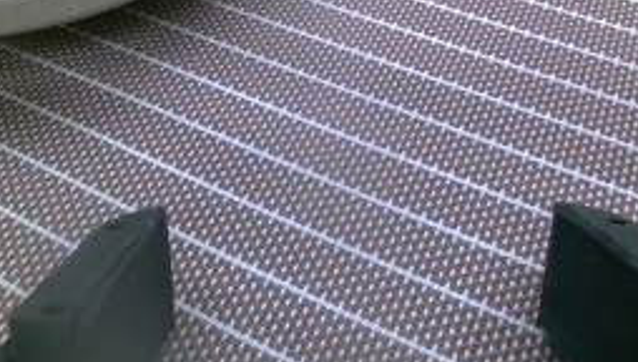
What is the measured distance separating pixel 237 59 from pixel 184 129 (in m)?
0.025

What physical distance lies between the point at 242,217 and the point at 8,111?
66 millimetres

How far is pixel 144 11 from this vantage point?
0.151m

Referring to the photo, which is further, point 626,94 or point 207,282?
point 626,94

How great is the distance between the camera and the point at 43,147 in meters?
0.126

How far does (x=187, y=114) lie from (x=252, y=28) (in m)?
0.032

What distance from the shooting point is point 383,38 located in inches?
5.67

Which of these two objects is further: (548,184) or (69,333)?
(548,184)

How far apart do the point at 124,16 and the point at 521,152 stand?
109 mm

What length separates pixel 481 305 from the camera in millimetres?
105

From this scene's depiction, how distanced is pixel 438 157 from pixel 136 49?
0.082m

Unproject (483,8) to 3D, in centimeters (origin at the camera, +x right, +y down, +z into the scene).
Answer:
(4.4, -4.6, 15.0)

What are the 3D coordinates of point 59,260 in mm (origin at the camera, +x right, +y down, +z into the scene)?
(-53, 16, 109)

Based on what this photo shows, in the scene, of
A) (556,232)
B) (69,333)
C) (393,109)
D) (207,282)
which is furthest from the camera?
(393,109)

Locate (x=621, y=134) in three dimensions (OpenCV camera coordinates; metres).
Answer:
(0.070, -0.011, 0.127)

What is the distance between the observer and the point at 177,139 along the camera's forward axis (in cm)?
12.7

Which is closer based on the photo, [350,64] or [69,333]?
[69,333]

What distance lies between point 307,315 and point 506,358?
0.038 metres

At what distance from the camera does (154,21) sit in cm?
14.8

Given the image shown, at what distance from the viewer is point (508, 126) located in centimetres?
12.8

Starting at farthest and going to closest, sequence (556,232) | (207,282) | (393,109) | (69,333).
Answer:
(393,109) → (207,282) → (556,232) → (69,333)

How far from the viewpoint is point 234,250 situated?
0.365ft

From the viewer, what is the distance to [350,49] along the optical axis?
0.142 metres
